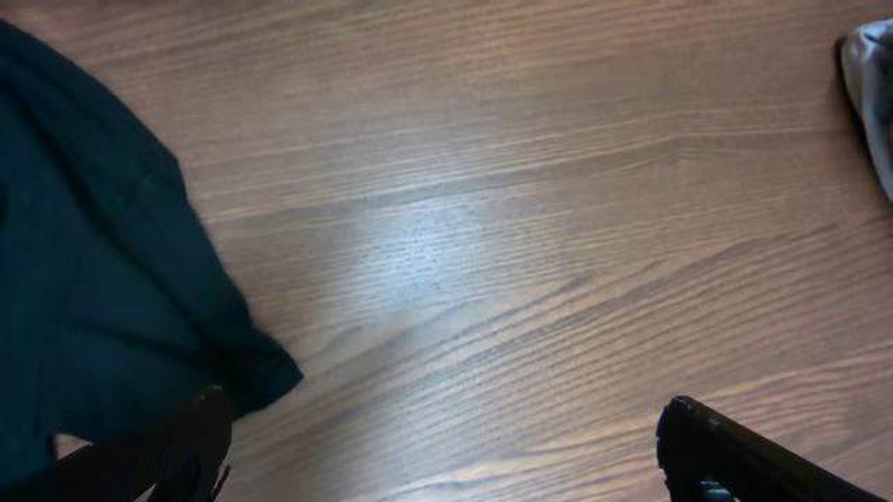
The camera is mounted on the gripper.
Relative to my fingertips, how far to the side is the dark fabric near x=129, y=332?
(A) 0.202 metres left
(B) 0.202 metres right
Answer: (A)
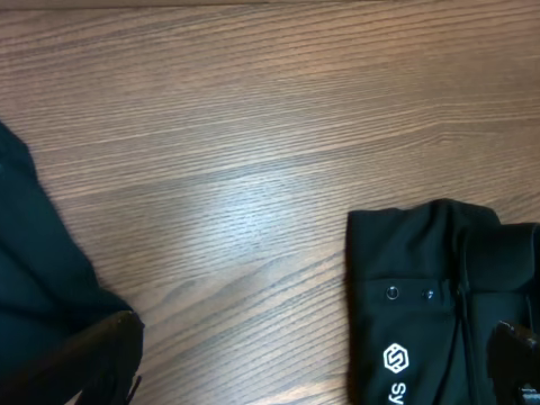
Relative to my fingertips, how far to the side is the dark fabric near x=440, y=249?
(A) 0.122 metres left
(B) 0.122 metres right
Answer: (B)
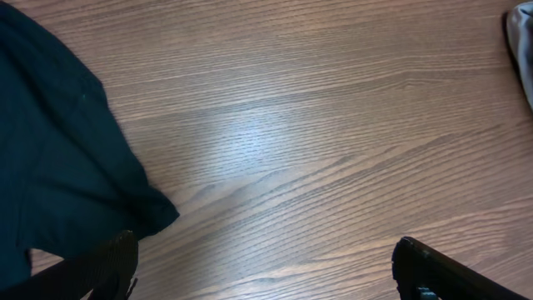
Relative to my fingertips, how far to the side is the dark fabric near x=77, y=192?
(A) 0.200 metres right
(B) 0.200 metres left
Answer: (B)
